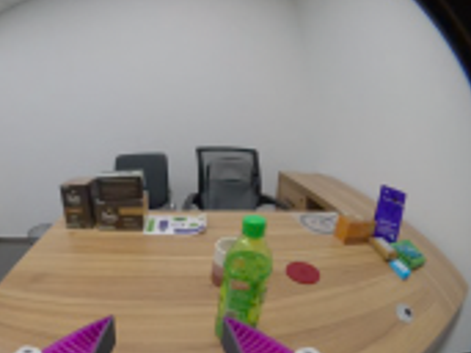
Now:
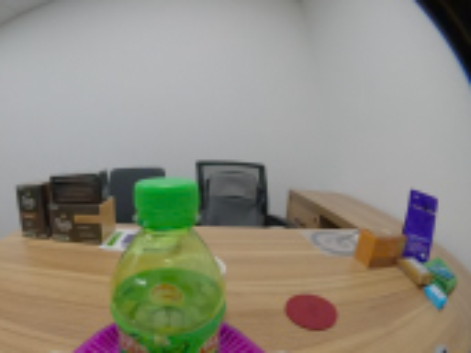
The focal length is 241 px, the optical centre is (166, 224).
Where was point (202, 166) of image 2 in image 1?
[201, 152]
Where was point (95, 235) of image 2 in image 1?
[137, 224]
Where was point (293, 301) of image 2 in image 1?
[288, 266]
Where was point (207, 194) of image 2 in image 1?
[208, 178]
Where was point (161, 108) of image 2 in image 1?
[160, 98]
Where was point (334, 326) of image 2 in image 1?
[318, 282]
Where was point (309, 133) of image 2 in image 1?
[297, 119]
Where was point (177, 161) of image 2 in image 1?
[176, 146]
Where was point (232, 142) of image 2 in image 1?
[227, 127]
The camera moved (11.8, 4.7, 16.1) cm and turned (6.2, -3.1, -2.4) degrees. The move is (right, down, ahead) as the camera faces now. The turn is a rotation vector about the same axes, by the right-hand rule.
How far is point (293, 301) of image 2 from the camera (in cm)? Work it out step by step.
Match in image 1: (288, 266)
Lens distortion: too large to triangulate
Depth by eye ≈ 31.7 cm
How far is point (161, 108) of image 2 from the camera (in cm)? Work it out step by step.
Match in image 1: (160, 98)
Lens distortion: too large to triangulate
Depth by eye ≈ 153.9 cm
